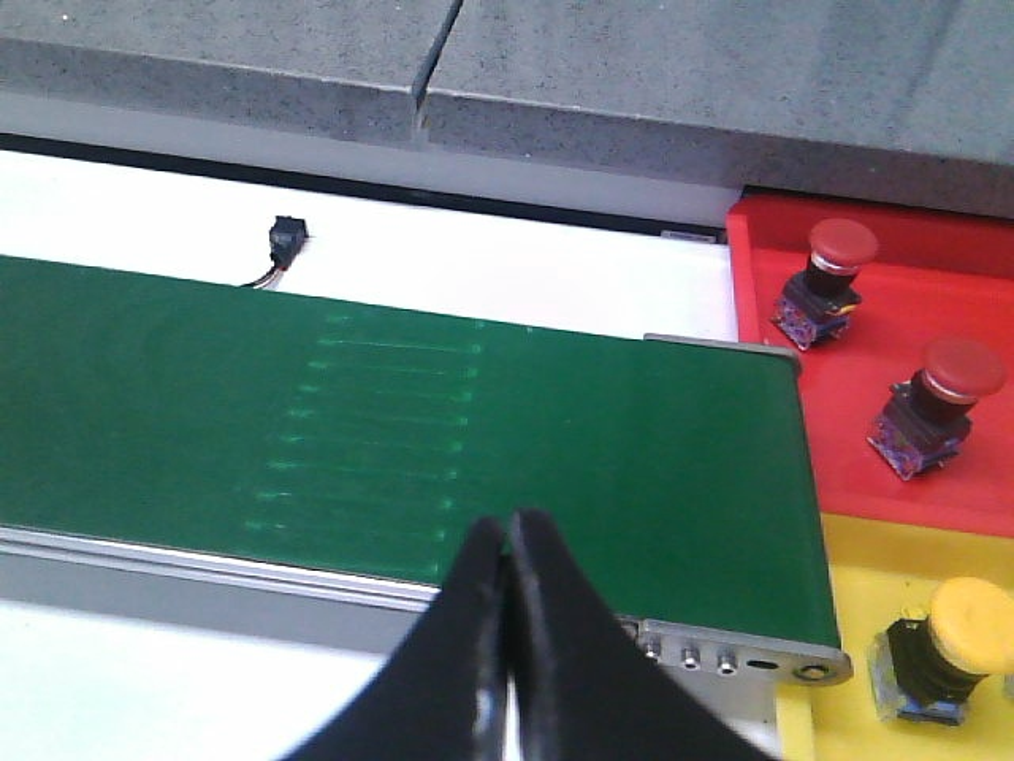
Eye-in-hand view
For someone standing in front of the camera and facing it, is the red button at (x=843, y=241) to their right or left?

left

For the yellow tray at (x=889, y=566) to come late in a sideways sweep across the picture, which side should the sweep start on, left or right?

left

